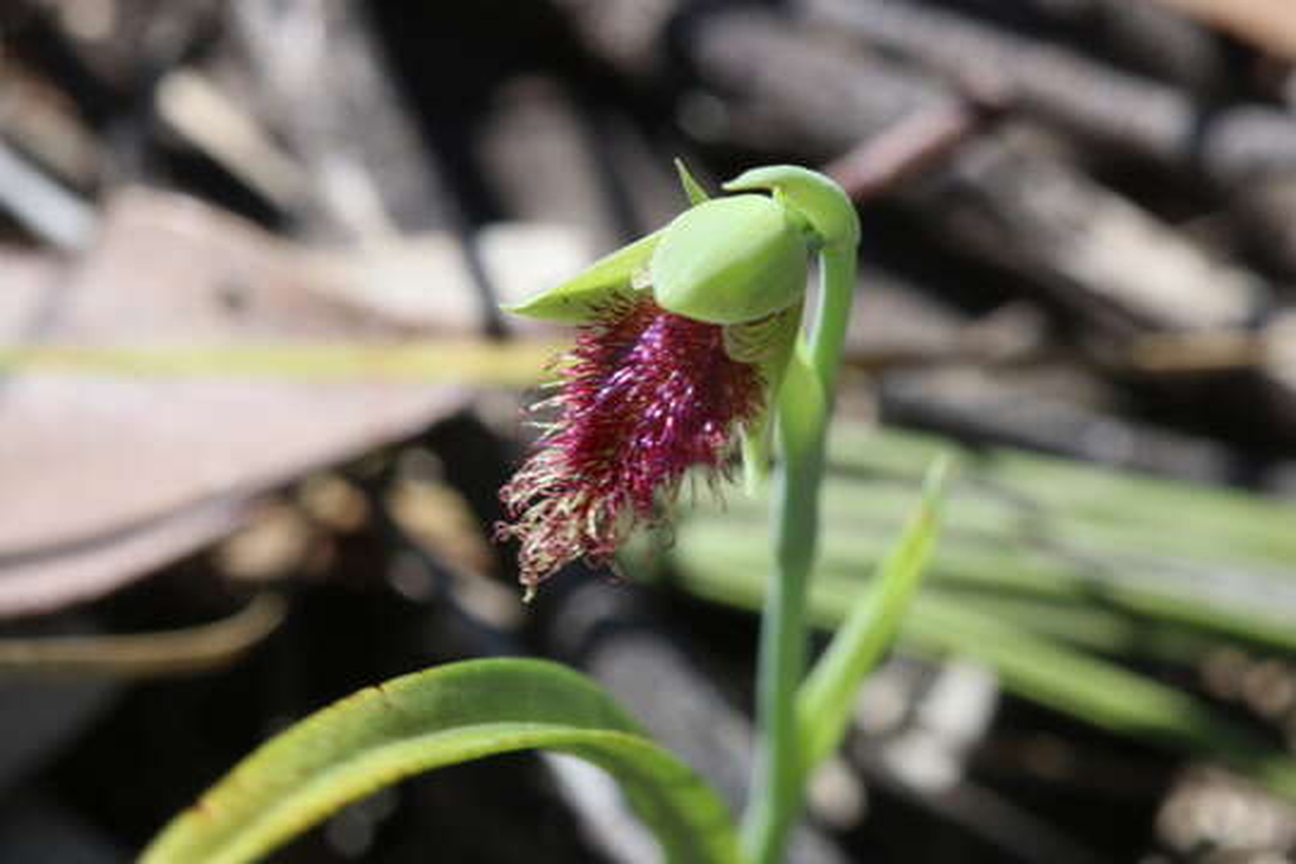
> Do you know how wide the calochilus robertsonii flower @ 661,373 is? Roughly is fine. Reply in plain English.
2 centimeters or so.
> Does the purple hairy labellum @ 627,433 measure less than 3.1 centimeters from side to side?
Yep
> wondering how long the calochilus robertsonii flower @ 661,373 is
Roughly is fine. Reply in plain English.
3 centimeters or so.
